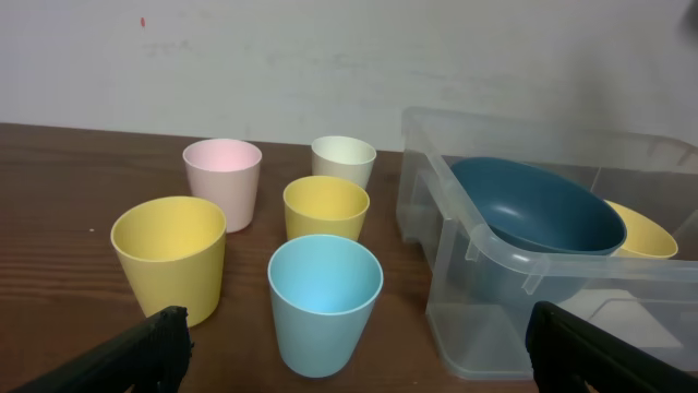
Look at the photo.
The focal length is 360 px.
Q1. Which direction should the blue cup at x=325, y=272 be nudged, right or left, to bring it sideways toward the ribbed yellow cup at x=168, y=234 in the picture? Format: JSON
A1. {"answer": "left"}

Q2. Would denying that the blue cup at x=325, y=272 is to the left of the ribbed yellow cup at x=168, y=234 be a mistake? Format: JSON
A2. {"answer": "no"}

